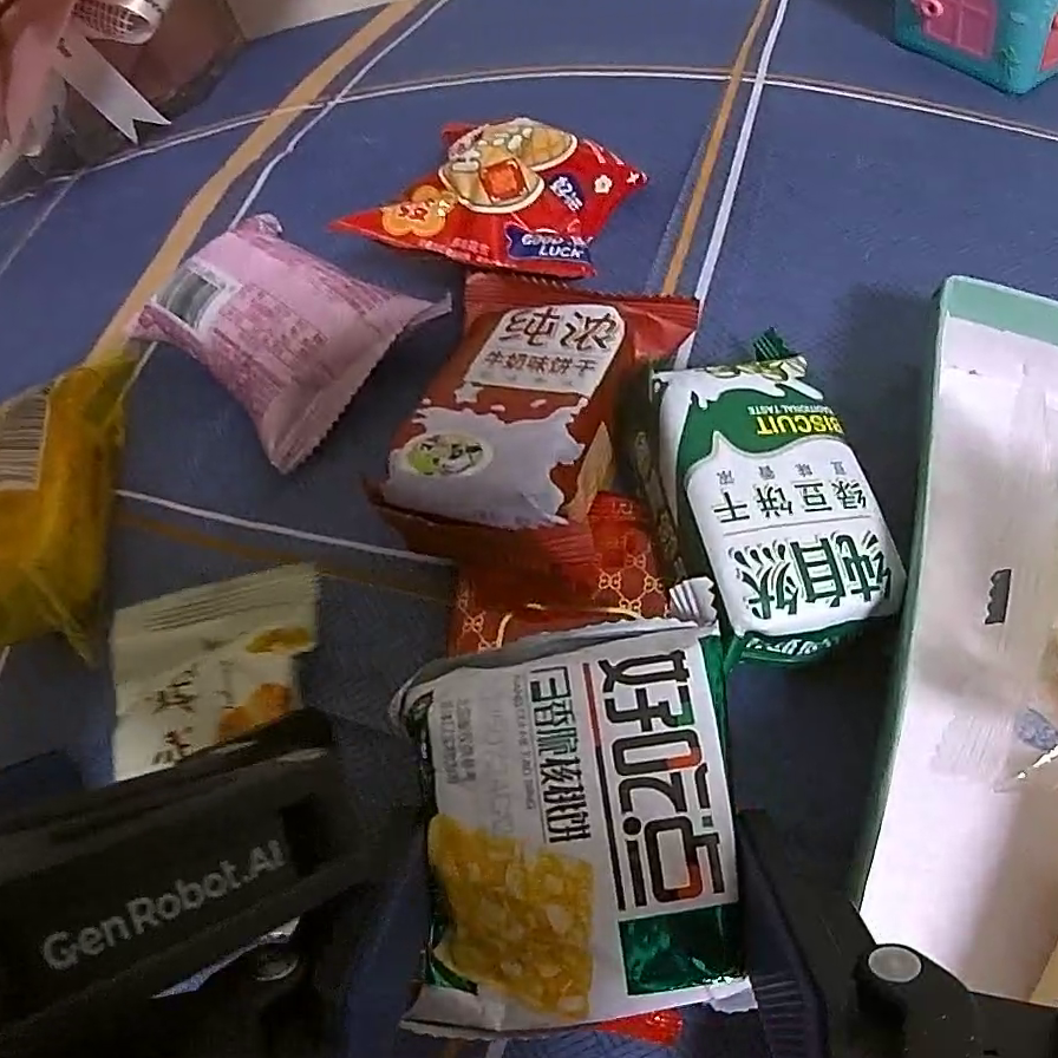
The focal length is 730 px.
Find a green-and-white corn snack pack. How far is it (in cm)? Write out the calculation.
Location: (579, 829)
Edge pixels: (428, 839), (734, 814)
Size in the image = √((734 - 428)² + (839 - 814)²) = 307 px
True size ≈ 4.8 cm
Depth = focal length · true size / size in the image = 730 · 4.8 / 307 = 11.4 cm
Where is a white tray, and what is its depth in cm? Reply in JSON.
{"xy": [936, 509], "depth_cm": 12.7}
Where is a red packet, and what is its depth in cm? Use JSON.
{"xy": [560, 570], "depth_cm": 14.8}
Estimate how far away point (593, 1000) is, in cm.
10.2
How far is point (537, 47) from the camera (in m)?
0.257
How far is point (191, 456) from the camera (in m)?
0.203
